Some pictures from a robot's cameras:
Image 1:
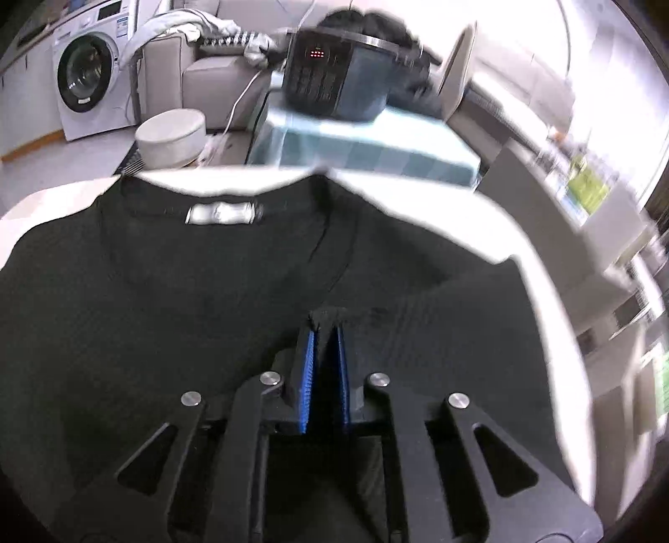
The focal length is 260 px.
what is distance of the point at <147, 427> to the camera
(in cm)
8.1 centimetres

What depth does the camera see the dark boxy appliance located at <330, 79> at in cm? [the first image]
41.8 centimetres

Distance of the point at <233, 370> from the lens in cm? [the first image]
11.5 centimetres

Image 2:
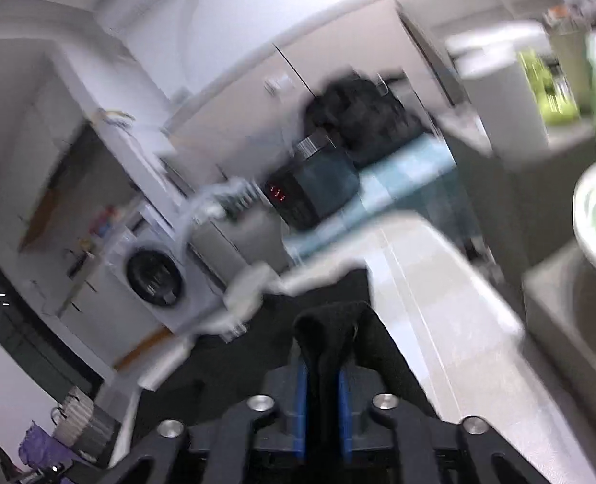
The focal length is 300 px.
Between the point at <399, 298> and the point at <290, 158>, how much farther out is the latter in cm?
57.3 centimetres

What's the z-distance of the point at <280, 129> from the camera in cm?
225.1 centimetres

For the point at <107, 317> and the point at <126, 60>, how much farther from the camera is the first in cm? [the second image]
37.6 centimetres

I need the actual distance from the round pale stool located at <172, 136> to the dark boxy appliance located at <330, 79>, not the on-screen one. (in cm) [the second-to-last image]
63.3 centimetres

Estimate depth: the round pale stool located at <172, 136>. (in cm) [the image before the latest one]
70.6 centimetres

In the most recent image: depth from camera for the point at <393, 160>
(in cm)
100.8 centimetres

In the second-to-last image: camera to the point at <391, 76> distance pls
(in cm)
48.8 centimetres

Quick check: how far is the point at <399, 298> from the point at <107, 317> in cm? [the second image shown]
295.8 centimetres

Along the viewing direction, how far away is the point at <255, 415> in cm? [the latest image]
6.9 centimetres

